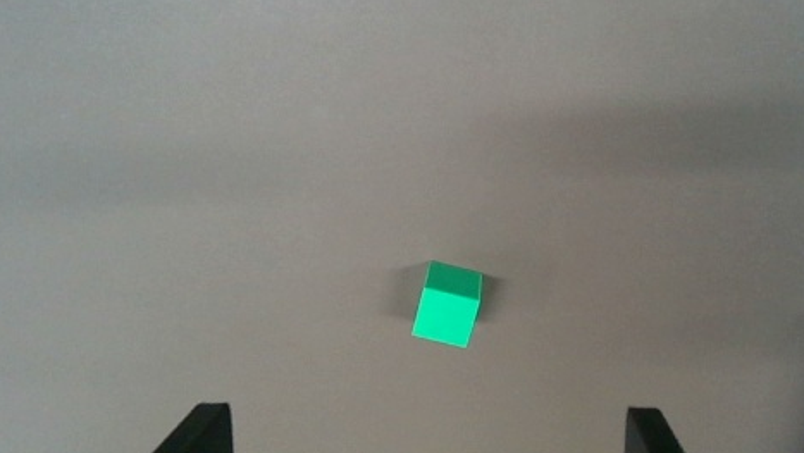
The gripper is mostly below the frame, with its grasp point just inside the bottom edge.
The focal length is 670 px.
How far am I from the green cube at (450, 305), measured at the fingertips? Give it in cm.
Answer: 23.3 cm.
